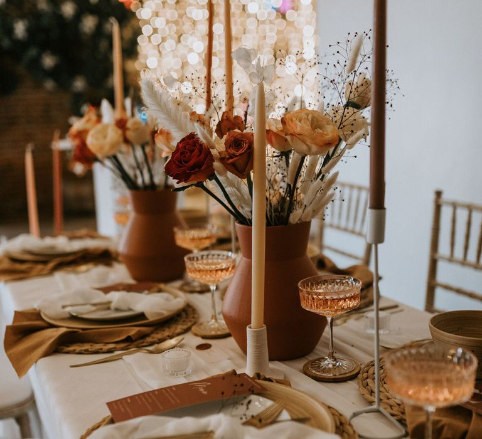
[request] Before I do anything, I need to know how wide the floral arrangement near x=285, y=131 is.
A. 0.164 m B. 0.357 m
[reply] B. 0.357 m
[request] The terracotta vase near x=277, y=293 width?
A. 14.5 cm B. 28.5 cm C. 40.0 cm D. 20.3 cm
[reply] A. 14.5 cm
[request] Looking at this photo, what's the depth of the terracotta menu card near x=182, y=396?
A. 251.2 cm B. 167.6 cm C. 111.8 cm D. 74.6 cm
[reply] C. 111.8 cm
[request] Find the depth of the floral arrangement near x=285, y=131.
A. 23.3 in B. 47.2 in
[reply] B. 47.2 in
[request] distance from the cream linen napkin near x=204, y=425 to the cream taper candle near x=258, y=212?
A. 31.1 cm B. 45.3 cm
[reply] A. 31.1 cm
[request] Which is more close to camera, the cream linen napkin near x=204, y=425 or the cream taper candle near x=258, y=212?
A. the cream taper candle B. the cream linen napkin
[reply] B. the cream linen napkin
